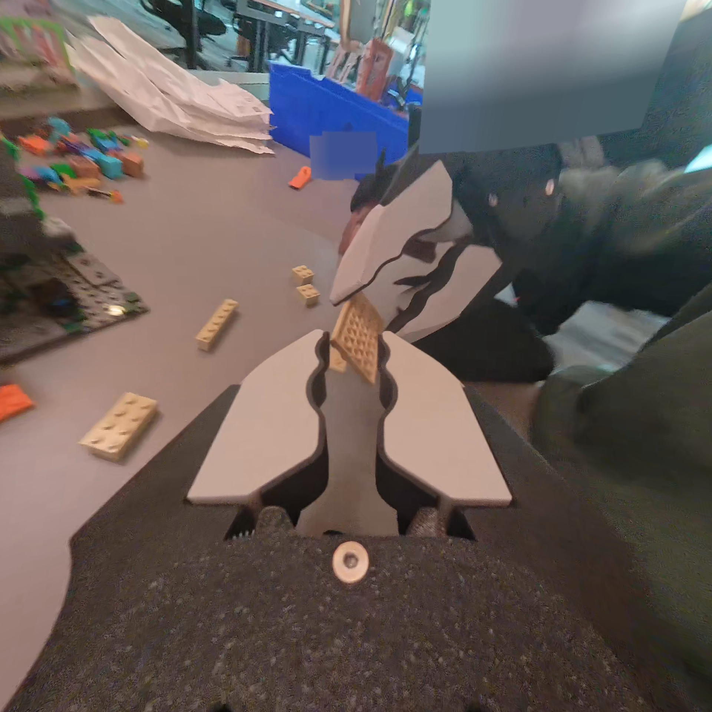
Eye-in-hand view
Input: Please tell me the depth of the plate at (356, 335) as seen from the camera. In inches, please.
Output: 6.2
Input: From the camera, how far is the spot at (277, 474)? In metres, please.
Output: 0.066
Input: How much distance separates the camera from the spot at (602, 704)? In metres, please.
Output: 0.037
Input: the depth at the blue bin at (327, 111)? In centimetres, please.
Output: 48.2
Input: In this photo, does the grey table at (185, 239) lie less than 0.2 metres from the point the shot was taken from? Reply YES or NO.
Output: NO
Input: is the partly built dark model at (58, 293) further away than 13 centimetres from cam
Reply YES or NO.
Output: YES
